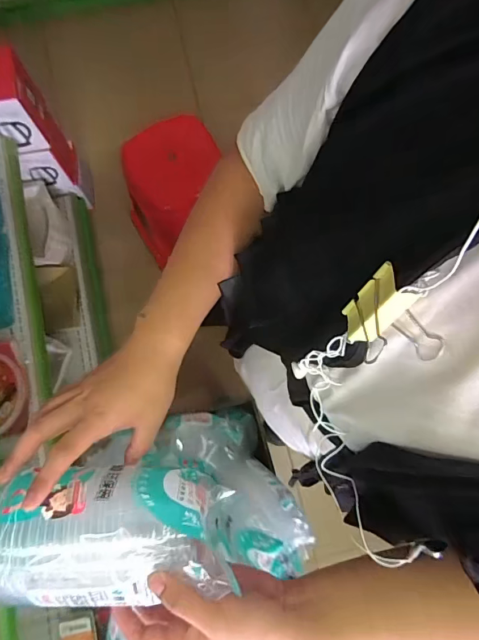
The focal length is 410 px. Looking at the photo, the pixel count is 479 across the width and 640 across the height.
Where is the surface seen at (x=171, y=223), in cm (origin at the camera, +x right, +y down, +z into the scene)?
(-23.5, -33.5, 143.1)

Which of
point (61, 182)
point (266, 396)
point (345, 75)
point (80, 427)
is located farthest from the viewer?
point (61, 182)

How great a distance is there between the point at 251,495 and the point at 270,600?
0.28m

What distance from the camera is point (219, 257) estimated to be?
425 mm

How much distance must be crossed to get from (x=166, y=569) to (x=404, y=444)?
0.735 feet

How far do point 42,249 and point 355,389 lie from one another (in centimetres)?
140.1

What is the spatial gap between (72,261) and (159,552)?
4.564 feet

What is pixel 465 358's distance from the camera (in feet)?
0.77

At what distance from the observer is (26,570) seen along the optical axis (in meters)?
0.34

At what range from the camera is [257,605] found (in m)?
0.35

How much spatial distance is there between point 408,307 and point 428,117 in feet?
0.34

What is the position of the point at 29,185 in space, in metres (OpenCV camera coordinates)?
(-0.758, -0.485, 1.493)

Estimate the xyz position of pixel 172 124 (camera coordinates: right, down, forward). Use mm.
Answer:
(-208, -610, 1288)

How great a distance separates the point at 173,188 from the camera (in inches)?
52.30

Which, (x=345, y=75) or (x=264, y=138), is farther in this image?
(x=264, y=138)

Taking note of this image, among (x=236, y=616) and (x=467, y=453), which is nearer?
(x=467, y=453)

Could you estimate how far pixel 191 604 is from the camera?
335 mm

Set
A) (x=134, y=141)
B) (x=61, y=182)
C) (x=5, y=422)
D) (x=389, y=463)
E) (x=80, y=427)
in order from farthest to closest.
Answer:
1. (x=61, y=182)
2. (x=134, y=141)
3. (x=5, y=422)
4. (x=80, y=427)
5. (x=389, y=463)

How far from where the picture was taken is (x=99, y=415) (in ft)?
1.21

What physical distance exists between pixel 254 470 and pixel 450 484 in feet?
1.50

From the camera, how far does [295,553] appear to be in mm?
642

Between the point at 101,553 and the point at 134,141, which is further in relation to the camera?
the point at 134,141

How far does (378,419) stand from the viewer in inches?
12.74
